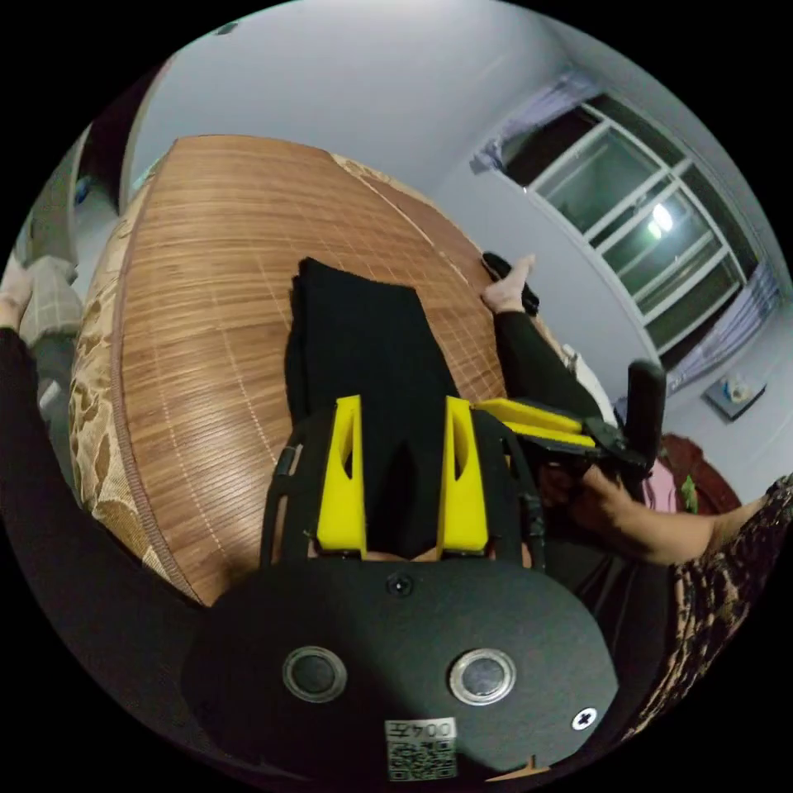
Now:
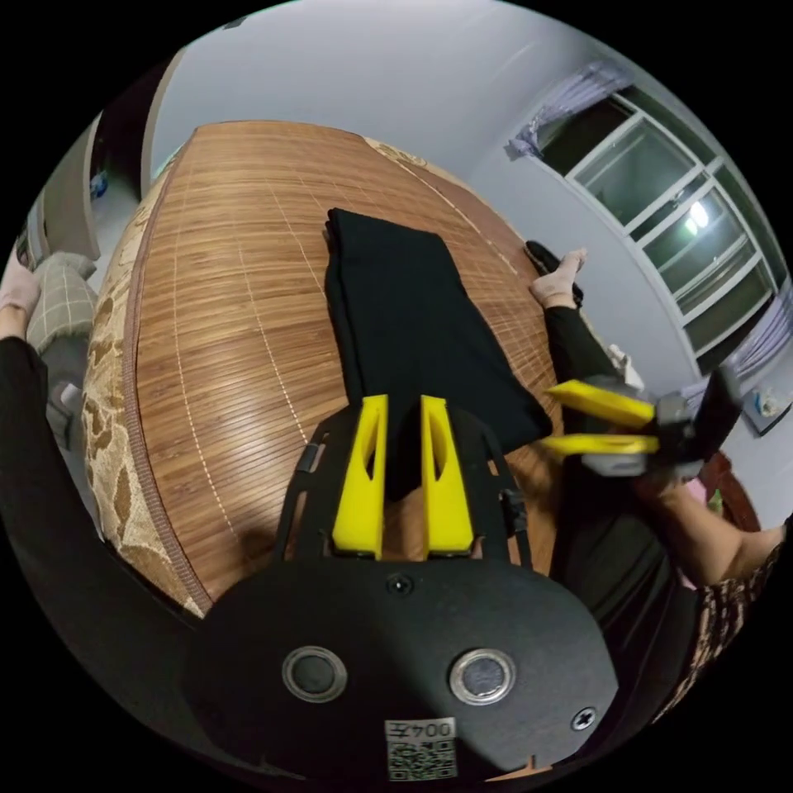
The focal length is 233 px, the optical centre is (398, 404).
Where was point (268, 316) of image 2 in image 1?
[229, 318]
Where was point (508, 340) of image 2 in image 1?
[450, 341]
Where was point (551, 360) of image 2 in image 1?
[497, 359]
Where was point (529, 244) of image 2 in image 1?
[486, 255]
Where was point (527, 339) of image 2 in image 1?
[472, 339]
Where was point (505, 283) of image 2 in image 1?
[454, 291]
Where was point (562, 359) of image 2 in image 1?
[508, 358]
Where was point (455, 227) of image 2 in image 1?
[408, 241]
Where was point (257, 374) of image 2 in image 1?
[219, 363]
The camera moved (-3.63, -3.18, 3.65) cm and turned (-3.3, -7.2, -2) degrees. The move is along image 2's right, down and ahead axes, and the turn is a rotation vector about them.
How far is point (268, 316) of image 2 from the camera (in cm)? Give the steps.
Match in image 1: (229, 318)
Lens distortion: too large to triangulate
Estimated depth ≈ 18.0 cm
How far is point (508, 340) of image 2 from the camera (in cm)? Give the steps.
Match in image 1: (450, 341)
Lens distortion: too large to triangulate
Estimated depth ≈ 38.6 cm
